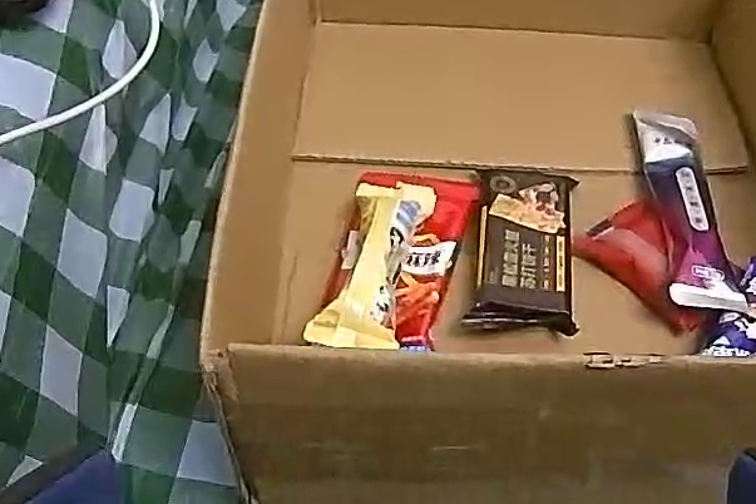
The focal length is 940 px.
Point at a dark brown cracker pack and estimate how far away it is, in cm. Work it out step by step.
Pixel: (524, 252)
Opposite edges: (478, 248), (570, 253)
Size in pixels = sqrt((570 - 478)^2 + (253 - 248)^2) = 92 px
Actual size ≈ 4.5 cm
Depth = focal length * actual size / size in pixels = 940 * 4.5 / 92 = 46.0 cm
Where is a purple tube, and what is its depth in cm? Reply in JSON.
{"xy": [685, 206], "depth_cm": 46.7}
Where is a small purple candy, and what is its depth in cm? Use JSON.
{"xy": [754, 312], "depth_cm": 42.2}
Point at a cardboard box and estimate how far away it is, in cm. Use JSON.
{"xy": [559, 444], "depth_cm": 33.9}
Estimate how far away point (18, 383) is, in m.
0.345
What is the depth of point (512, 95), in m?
0.560
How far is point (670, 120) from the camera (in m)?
0.540
